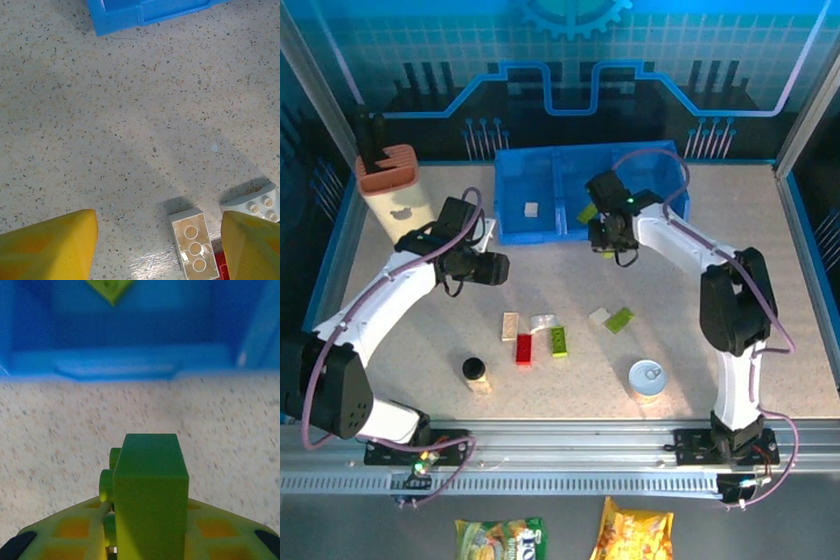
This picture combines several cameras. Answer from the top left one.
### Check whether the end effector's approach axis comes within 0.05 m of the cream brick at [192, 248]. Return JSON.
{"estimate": false}

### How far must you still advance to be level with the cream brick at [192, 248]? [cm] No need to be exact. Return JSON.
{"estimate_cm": 8}

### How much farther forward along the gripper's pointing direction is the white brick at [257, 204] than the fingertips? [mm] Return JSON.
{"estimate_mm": 103}

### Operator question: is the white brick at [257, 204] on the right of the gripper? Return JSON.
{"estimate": true}

